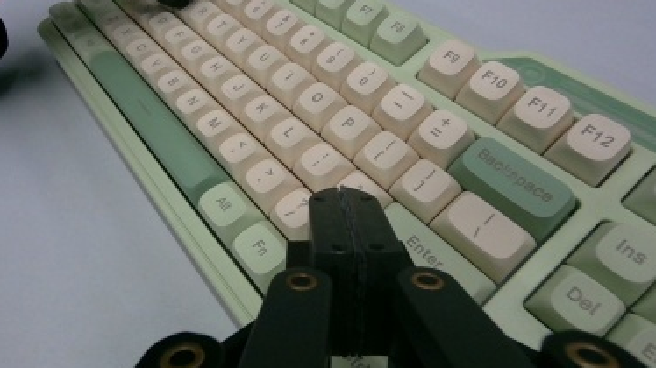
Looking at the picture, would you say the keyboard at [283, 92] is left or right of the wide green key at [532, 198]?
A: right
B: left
B
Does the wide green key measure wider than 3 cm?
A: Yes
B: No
B
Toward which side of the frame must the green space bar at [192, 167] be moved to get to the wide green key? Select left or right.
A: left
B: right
B
